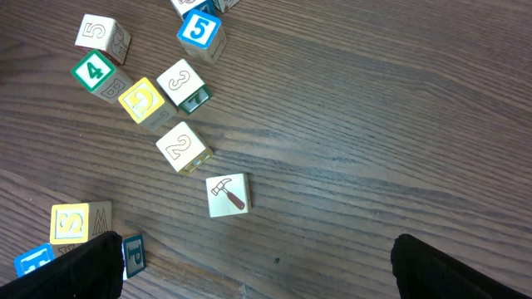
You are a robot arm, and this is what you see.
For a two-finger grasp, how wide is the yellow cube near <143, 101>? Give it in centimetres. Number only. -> 4.0
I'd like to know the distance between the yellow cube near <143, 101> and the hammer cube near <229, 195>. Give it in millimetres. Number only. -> 105
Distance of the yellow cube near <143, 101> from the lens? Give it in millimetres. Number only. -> 222
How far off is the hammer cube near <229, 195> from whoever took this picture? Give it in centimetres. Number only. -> 20.7
